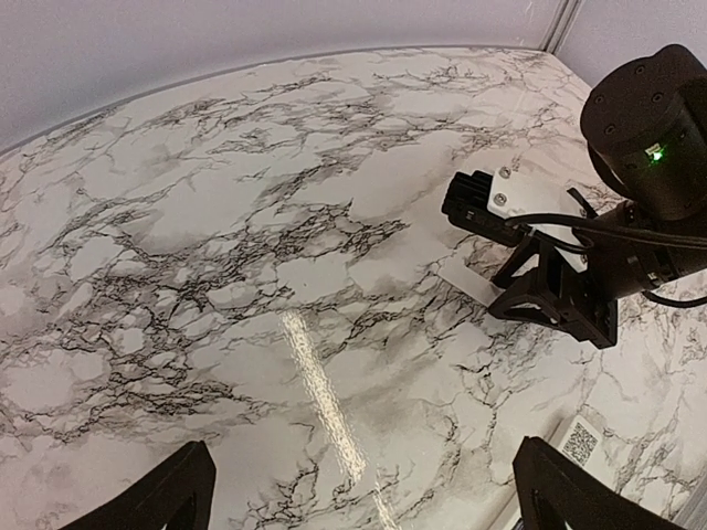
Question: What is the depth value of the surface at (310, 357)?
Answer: 26.4 cm

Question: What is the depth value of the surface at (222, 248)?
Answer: 29.9 cm

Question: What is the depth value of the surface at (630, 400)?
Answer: 27.1 cm

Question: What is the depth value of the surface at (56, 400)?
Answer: 21.3 cm

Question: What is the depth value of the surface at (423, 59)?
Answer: 51.2 cm

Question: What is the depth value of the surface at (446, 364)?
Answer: 27.3 cm

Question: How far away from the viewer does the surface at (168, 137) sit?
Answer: 36.2 cm

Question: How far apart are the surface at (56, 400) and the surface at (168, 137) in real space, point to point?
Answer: 29.3 cm

